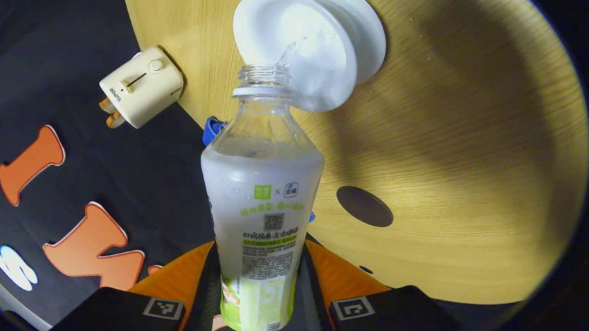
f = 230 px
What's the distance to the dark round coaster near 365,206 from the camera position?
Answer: 0.326 metres.
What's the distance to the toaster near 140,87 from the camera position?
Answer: 0.319 metres.
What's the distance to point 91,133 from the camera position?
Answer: 0.394 metres.
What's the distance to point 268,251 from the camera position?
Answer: 0.096 metres.
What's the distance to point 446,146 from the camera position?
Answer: 0.161 metres.
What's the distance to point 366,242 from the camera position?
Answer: 0.438 metres.
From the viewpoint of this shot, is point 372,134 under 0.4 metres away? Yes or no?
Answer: Yes.
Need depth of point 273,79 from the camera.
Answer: 0.090 metres.
